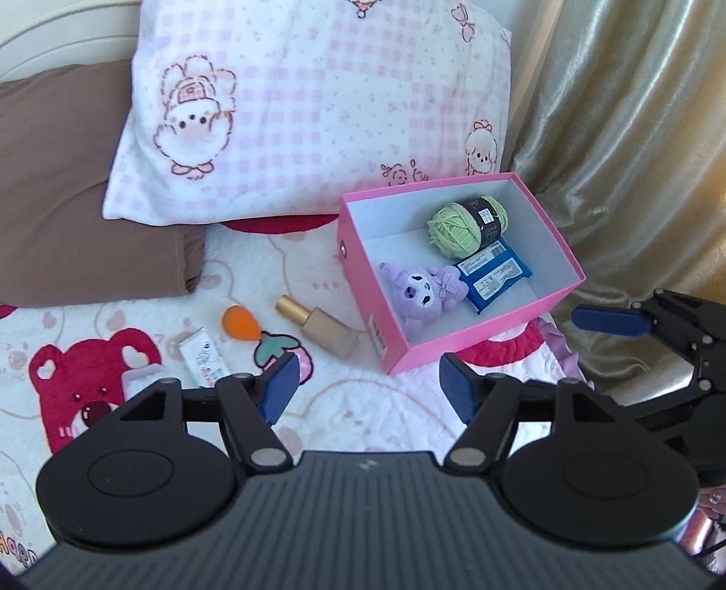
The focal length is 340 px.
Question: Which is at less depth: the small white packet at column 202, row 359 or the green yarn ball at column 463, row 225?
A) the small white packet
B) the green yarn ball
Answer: A) the small white packet

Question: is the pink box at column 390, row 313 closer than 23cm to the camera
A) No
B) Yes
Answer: A) No

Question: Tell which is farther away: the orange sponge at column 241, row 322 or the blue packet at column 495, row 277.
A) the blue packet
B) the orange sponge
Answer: A) the blue packet

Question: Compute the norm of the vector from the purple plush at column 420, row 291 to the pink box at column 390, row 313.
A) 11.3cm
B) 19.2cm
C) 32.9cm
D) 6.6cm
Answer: A) 11.3cm

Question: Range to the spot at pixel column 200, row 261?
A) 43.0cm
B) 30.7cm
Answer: A) 43.0cm

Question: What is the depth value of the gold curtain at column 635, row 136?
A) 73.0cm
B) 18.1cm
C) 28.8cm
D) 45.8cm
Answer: D) 45.8cm

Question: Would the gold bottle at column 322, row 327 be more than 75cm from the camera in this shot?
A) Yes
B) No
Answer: B) No

